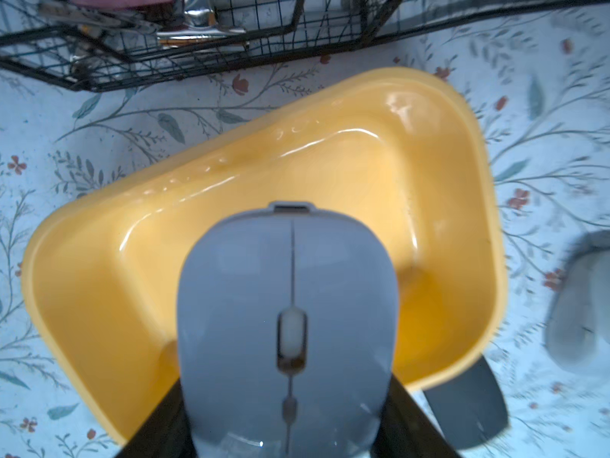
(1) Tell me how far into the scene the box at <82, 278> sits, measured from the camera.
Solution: Around 14.4 centimetres
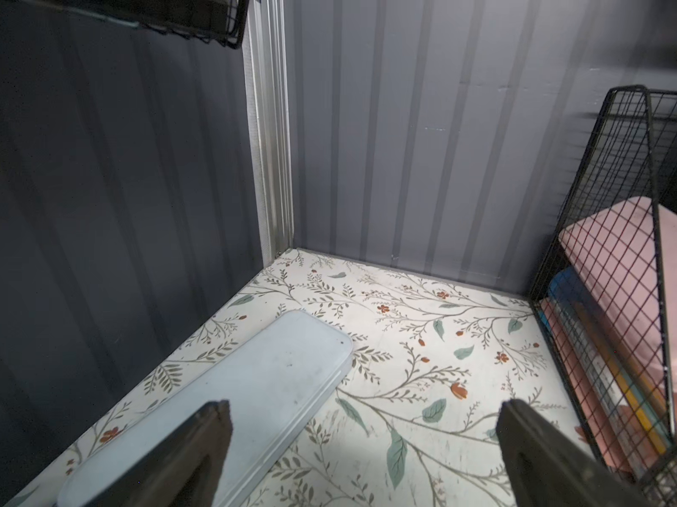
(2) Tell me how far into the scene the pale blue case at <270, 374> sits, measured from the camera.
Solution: Around 24.9 centimetres
